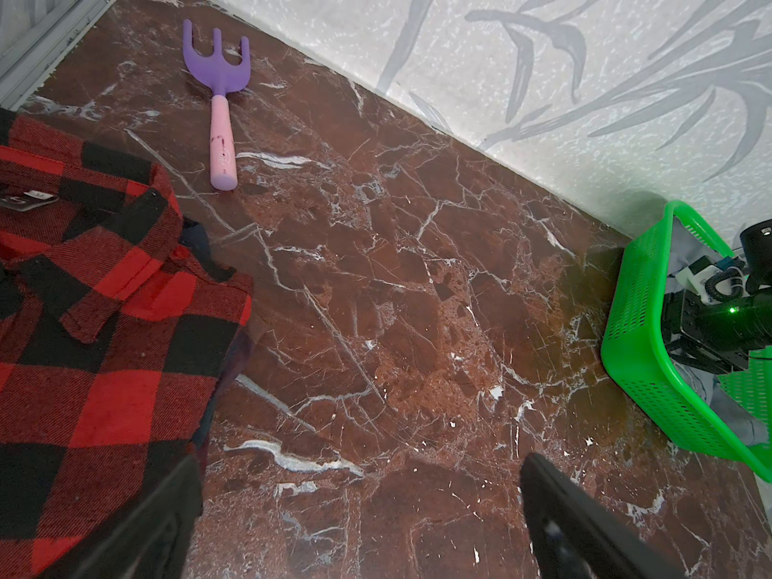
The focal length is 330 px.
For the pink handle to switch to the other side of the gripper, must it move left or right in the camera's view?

right

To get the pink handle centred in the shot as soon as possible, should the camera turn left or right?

left

